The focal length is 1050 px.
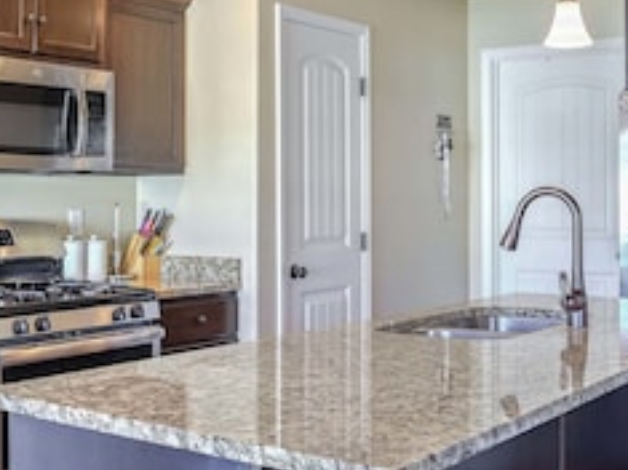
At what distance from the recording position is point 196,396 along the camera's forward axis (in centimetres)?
186

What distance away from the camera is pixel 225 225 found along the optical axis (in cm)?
439

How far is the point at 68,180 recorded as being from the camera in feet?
14.2

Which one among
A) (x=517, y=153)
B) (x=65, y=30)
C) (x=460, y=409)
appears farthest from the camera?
(x=517, y=153)

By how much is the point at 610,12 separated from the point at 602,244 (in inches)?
46.9

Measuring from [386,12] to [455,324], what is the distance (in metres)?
2.48

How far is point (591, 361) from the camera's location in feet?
7.36

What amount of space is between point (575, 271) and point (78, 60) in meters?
1.99

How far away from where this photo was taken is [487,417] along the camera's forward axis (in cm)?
171

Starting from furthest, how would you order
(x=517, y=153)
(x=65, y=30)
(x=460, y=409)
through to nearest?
1. (x=517, y=153)
2. (x=65, y=30)
3. (x=460, y=409)

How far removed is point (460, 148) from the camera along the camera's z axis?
5.74m

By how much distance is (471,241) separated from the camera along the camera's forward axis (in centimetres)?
580

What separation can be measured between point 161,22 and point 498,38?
7.09ft

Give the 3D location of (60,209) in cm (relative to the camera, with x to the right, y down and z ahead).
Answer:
(-103, -10, 430)

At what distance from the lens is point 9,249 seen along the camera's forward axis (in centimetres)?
404

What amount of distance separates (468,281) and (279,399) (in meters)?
4.09

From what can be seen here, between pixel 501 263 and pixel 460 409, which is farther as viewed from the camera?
pixel 501 263

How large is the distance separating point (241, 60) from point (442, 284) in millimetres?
1880

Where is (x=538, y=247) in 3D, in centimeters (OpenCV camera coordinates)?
(120, 6, 561)

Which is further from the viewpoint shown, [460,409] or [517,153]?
[517,153]

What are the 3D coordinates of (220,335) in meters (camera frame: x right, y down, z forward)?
(-0.37, 0.40, 4.20)

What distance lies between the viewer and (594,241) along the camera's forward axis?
546 cm
